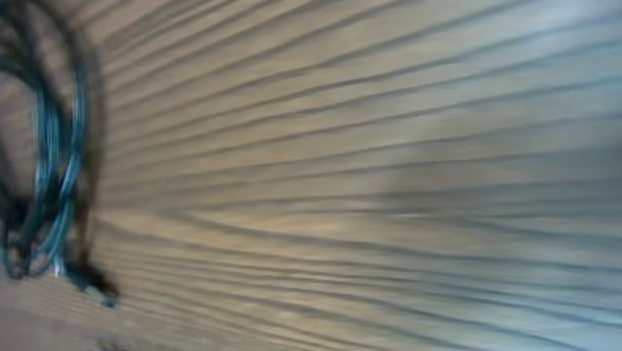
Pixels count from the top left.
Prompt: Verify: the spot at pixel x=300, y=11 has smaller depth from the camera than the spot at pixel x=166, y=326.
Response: yes

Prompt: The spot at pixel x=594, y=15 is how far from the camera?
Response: The camera is 12.2 centimetres from the spot at pixel x=594, y=15.

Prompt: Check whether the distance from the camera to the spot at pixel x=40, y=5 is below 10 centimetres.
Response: no

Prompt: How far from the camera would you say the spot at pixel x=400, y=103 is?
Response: The spot at pixel x=400, y=103 sits about 15.9 centimetres away.

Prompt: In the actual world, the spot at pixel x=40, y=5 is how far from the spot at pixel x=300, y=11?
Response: Somewhere around 15.0 centimetres.

